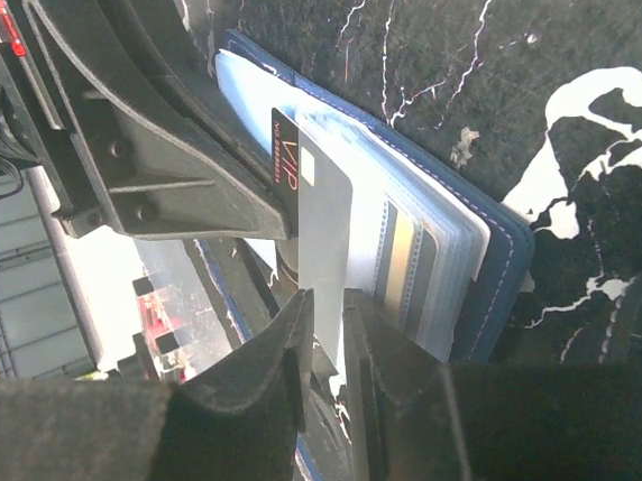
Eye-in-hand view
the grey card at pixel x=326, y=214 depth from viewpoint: 0.16 m
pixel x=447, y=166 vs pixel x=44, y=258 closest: Pixel x=447, y=166
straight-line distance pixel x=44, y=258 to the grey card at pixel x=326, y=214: 2.51 m
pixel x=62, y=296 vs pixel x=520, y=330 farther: Pixel x=62, y=296
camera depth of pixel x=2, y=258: 2.26 m
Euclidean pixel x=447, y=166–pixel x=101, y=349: 2.20 m
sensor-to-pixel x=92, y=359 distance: 2.15 m
